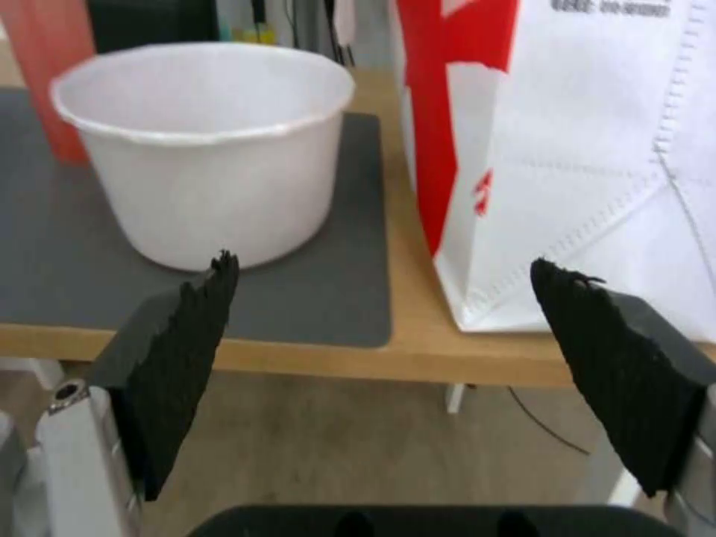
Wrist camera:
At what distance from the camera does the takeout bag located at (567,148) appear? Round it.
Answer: Maybe 19 centimeters.
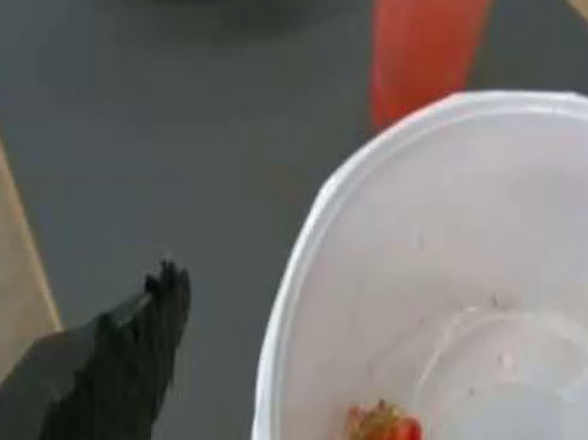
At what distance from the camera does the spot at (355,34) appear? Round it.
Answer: Maybe 43 centimeters.
